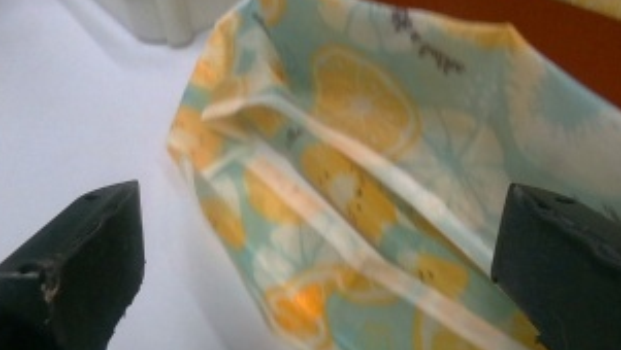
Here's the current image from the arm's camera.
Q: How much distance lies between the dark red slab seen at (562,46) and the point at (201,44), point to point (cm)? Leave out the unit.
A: 19.6
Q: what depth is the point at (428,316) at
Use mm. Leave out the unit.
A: 133
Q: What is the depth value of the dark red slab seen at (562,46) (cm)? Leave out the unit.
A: 16.0
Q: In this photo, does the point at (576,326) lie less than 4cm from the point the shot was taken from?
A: no
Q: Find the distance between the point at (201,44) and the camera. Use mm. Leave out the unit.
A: 276
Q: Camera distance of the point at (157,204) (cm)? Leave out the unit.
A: 18.6
